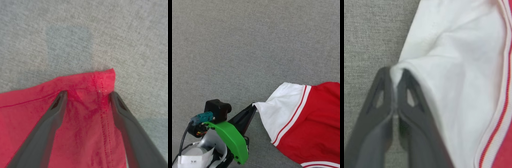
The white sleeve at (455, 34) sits one hundred sixty-one millimetres from the camera.
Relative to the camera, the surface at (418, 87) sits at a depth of ninety-two millimetres.
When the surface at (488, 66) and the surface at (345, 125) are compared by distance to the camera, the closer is the surface at (345, 125).
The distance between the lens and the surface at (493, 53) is one hundred seventy-nine millimetres.
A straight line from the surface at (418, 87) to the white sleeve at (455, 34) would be seventy-nine millimetres long.
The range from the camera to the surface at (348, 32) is one hundred fifty-three millimetres.
